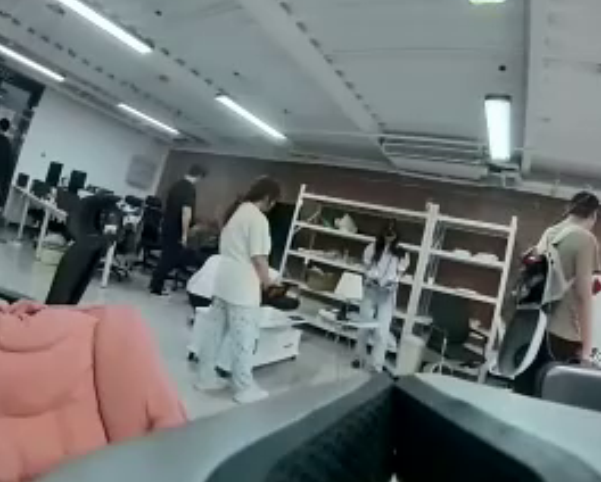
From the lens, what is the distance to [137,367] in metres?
0.86

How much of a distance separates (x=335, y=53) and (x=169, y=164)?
401.4 cm

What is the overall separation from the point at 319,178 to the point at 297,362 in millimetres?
2969

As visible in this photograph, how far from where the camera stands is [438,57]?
2457 mm

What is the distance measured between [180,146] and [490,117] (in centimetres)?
512.5

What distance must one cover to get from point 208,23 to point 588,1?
315.1 cm

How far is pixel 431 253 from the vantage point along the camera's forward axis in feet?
13.03

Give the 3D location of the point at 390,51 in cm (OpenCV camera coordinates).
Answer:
(70.7, -163.0, 260.2)

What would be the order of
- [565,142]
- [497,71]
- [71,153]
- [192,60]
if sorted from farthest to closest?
1. [71,153]
2. [192,60]
3. [565,142]
4. [497,71]

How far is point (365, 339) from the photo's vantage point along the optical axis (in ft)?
10.54

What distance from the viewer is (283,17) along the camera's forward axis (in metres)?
2.49

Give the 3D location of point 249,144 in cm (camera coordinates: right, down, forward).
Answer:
(-88.9, -160.1, 573.6)

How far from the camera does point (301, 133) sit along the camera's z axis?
16.550 ft

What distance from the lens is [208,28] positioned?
121.34 inches

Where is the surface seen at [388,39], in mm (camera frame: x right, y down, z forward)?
(650, -1648, 2459)

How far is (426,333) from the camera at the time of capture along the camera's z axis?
3.90 meters

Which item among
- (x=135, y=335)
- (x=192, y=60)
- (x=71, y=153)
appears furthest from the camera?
(x=71, y=153)

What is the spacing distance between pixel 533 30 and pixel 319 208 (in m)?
3.98

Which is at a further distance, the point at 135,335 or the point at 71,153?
the point at 71,153

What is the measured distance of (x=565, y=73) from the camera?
1.94 metres

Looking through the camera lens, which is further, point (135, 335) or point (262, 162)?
point (262, 162)

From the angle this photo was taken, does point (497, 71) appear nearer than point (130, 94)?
Yes

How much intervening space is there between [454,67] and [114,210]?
2703 mm
